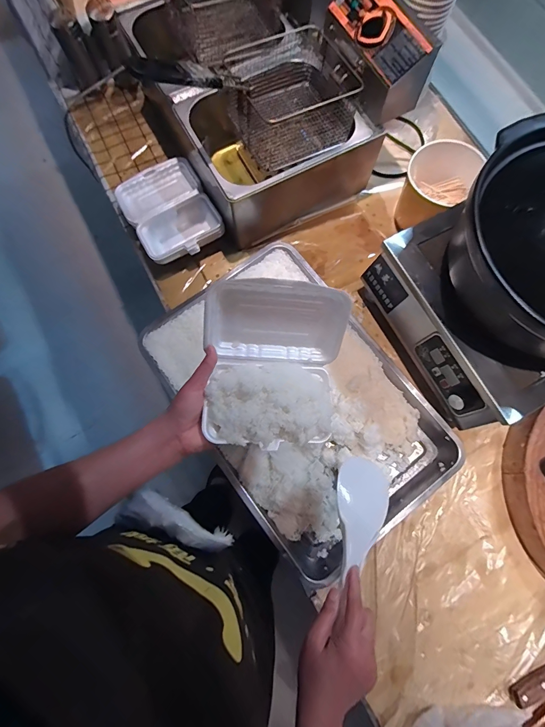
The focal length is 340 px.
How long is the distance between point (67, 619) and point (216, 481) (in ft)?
3.77

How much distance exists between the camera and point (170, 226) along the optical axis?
0.76 m

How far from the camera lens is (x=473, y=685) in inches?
23.52

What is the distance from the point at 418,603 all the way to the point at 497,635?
0.498 feet

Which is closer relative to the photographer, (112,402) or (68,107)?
(68,107)

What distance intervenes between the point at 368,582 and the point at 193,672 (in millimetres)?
460

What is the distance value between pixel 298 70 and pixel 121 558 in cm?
86.6

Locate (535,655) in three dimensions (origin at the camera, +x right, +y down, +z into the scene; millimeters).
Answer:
(464, 516, 605)

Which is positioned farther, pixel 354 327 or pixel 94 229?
pixel 94 229

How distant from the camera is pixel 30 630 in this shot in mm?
219

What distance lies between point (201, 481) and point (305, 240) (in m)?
1.00

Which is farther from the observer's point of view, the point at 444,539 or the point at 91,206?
the point at 91,206

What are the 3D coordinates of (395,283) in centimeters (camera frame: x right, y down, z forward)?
(23.7, -15.3, 65.7)

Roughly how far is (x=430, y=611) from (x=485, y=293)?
0.57 meters

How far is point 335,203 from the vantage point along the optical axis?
31.38 inches

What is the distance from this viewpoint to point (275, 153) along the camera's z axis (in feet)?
2.27

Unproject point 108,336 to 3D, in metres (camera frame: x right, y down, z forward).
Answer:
(-0.736, -0.121, 1.538)

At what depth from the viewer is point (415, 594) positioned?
2.051 ft

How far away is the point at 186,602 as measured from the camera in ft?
1.08

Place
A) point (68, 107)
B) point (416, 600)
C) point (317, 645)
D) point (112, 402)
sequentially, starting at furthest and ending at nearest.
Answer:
point (112, 402) → point (68, 107) → point (416, 600) → point (317, 645)

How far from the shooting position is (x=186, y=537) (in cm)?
46.6

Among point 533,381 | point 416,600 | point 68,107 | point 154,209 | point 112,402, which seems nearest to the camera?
point 533,381

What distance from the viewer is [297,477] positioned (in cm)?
63.0
